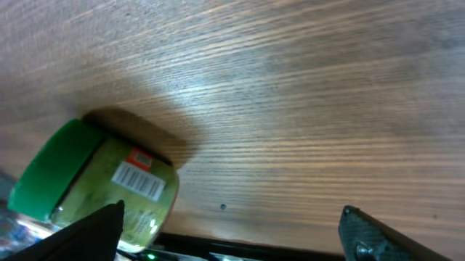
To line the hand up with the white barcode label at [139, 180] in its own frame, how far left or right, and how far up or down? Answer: left by 6.1 centimeters and down by 2.5 centimeters
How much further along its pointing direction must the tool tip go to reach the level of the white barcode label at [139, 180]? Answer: 5.7 centimeters
